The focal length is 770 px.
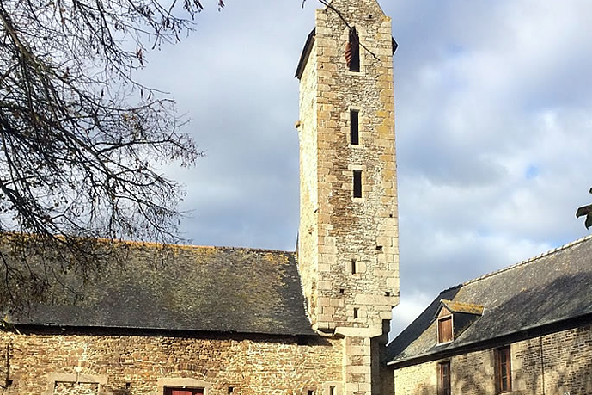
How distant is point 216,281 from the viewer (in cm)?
2062

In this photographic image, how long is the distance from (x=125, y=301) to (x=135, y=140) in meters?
14.3

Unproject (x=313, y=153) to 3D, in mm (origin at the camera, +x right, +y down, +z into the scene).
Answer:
(464, -1190, 21037)

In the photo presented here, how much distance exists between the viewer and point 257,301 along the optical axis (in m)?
20.1

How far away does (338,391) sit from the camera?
1901 centimetres

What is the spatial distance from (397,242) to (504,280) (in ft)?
16.8

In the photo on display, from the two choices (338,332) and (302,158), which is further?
(302,158)

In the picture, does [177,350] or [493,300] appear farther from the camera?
[493,300]

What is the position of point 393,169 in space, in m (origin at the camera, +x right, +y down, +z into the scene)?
(2.61, -0.76, 20.87)

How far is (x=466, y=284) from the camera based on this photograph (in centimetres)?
2617

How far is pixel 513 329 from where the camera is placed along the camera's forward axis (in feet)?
63.8

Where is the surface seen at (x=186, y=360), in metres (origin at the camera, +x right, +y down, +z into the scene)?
(-2.66, 3.92, 18.44)

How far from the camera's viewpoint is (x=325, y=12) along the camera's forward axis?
21.8m

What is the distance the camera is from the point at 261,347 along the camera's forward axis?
19.0 m

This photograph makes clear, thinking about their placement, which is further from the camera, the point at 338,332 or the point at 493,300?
the point at 493,300

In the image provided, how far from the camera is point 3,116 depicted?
5.20m

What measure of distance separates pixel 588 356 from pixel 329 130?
847 cm

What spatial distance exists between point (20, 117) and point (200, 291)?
600 inches

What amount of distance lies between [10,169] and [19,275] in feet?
4.02

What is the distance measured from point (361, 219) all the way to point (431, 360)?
543 cm

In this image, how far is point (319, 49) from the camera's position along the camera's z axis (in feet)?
69.6
